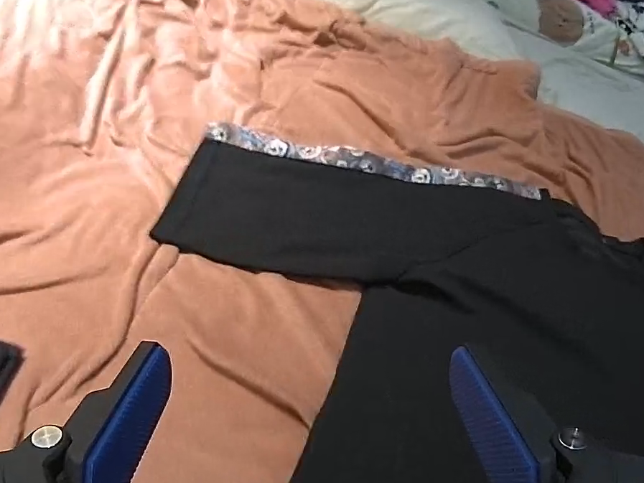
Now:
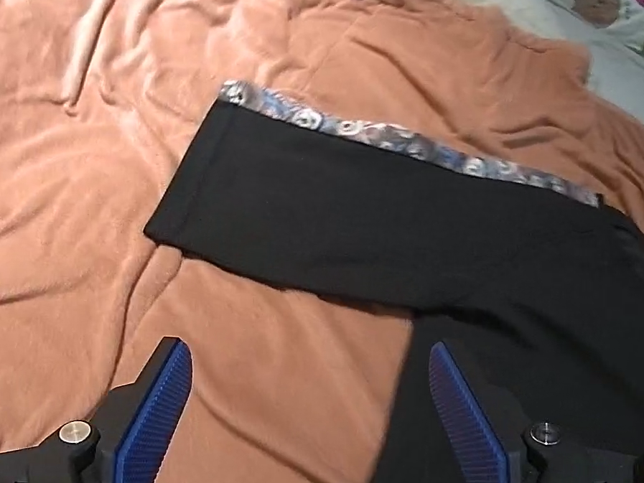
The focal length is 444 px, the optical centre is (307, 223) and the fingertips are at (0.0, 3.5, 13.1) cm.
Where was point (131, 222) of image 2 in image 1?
[139, 229]
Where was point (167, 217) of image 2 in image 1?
[166, 225]
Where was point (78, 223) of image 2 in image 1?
[98, 232]
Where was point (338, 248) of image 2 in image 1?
[299, 240]
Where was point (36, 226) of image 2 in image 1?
[65, 235]
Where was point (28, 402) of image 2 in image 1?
[60, 354]
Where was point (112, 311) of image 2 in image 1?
[126, 290]
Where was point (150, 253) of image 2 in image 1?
[154, 250]
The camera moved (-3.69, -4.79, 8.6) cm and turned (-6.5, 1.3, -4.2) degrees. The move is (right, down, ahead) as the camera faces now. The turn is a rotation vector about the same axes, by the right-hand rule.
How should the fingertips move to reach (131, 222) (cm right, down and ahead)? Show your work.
In image 1: (139, 229)
Lens distortion: small
Without the rotation = (139, 229) rotated by (6.5, -1.3, 4.2) degrees = (128, 165)
Shift in y = 165 - 222 = -57 px
Pixels from centre = 165 - 223 = -58 px
Depth = (focal length · move down - pixels from centre · move ahead) / shift = (444 · (-4.79) - (-58) · 8.6) / (-57) = (-2126.76 - (-498.8)) / (-57) = -1627.96 / (-57) = 28.6 cm
Right of the camera ≈ -12.0 cm
Down from the camera ≈ -0.1 cm
From the fingertips = (right, down, depth) - fingertips = (-12.0, -0.1, 28.6) - (0.0, 3.5, 13.1) = (-12.0, -3.6, 15.5) cm
Between the fingers? no
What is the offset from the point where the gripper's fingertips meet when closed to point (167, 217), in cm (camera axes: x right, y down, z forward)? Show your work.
In image 1: (166, 225)
Lens distortion: small
Without the rotation = (166, 225) rotated by (6.5, -1.3, 4.2) degrees = (156, 163)
Shift in y = 163 - 217 = -54 px
Pixels from centre = 163 - 223 = -60 px
Depth = (focal length · move down - pixels from centre · move ahead) / shift = (444 · (-4.79) - (-60) · 8.6) / (-54) = (-2126.76 - (-516)) / (-54) = -1610.76 / (-54) = 29.8 cm
Right of the camera ≈ -9.7 cm
Down from the camera ≈ -0.4 cm
From the fingertips = (right, down, depth) - fingertips = (-9.7, -0.4, 29.8) - (0.0, 3.5, 13.1) = (-9.7, -3.9, 16.7) cm
Between the fingers? no
